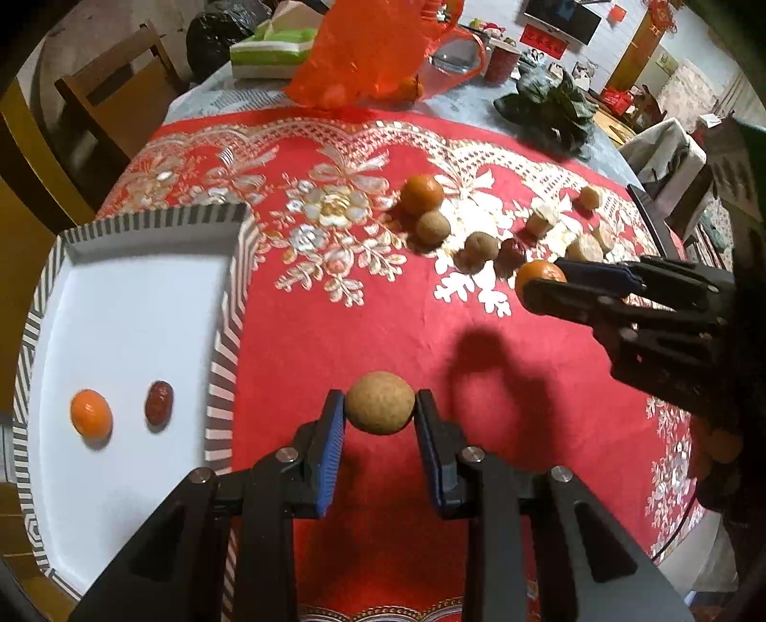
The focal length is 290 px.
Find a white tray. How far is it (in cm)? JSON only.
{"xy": [139, 299], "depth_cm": 16.5}
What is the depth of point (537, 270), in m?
0.144
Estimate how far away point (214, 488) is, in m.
0.061
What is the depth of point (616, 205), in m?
0.289
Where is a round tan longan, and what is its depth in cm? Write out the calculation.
Position in the image: (378, 405)
Edges: (347, 392), (411, 413)
Apparent size = √((411 - 347)² + (413 - 392)²) = 67 px
Physical size ≈ 2.6 cm
Distance from the camera = focal length × physical size / apparent size = 290 × 2.6 / 67 = 11.3 cm
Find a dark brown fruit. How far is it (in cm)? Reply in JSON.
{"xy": [158, 406], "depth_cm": 13.2}
